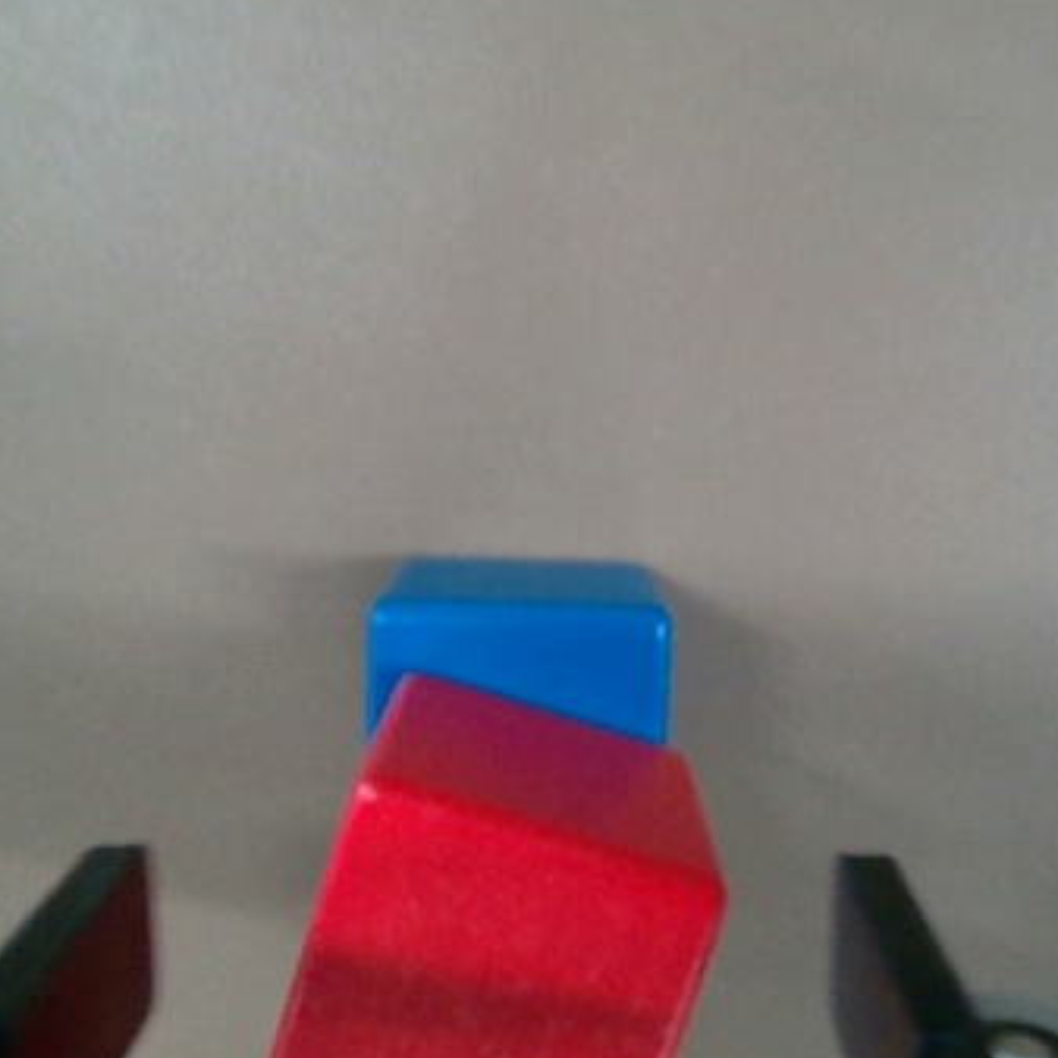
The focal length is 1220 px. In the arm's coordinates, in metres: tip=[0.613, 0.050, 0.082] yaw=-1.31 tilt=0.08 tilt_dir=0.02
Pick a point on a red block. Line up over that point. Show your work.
Red block: at (497, 965)
Spot straight below the gripper: (505, 889)
Error right in the picture ≈ -0.001 m
Error up in the picture ≈ -0.004 m
Picture right, in the arm's axes = (cos(yaw), sin(yaw)) = (cos(-1.31), sin(-1.31)) = (0.258, -0.966)
Picture up, in the arm's axes = (-sin(yaw), cos(yaw)) = (0.966, 0.258)
Move = error right × picture right + error up × picture up = -0.001 × (0.258, -0.966) + (-0.004) × (0.966, 0.258) = (-0.004, 0.000) m
Target = tip + move = (0.613, 0.050) + (-0.004, 0.000) = (0.609, 0.050) m
Distance to move = √((-0.004)² + 0.000²) = 0.004 m
Lined up before the move (within 0.02 m)? 0.004 < 0.02, so yes
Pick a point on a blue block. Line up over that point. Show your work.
Blue block: at (516, 638)
Spot straight below the gripper: (505, 889)
Error right in the picture ≈ 0.001 m
Error up in the picture ≈ 0.027 m
Picture right, in the arm's axes = (cos(yaw), sin(yaw)) = (cos(-1.31), sin(-1.31)) = (0.258, -0.966)
Picture up, in the arm's axes = (-sin(yaw), cos(yaw)) = (0.966, 0.258)
Move = error right × picture right + error up × picture up = 0.001 × (0.258, -0.966) + 0.027 × (0.966, 0.258) = (0.026, 0.006) m
Target = tip + move = (0.613, 0.050) + (0.026, 0.006) = (0.639, 0.056) m
Distance to move = √(0.026² + 0.006²) = 0.027 m
Lined up before the move (within 0.02 m)? 0.027 ≥ 0.02, so no
